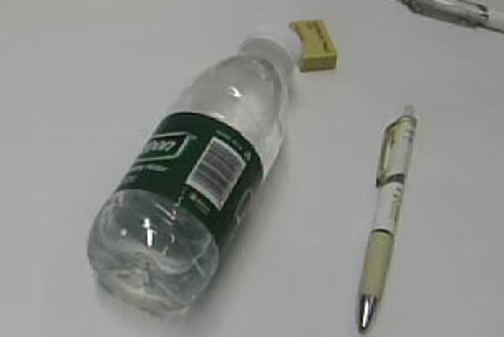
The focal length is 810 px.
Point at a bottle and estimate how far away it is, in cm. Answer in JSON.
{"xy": [163, 228], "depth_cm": 35.0}
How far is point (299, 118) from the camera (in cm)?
45.9
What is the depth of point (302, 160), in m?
0.440
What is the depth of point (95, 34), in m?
0.495
